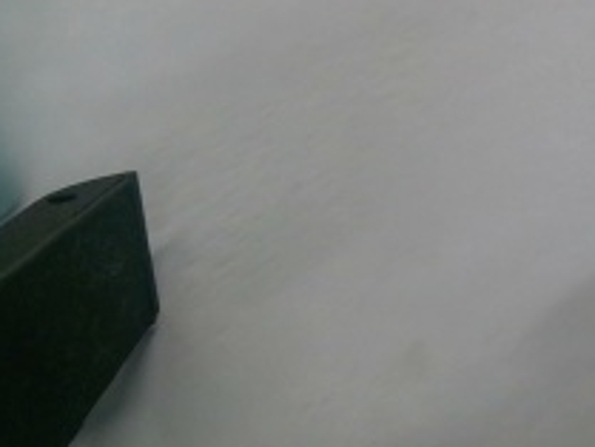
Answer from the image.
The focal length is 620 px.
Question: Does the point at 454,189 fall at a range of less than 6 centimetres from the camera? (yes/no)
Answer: no

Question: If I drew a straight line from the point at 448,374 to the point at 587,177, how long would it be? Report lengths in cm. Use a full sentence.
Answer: The 3D distance between the point at 448,374 and the point at 587,177 comes to 4 centimetres.

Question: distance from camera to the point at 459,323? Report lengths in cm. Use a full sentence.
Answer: Seen from the camera, the point at 459,323 lies at a depth of 9 centimetres.

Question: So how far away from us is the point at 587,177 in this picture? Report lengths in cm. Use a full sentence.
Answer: Relative to the camera, the point at 587,177 sits at a depth of 10 centimetres.

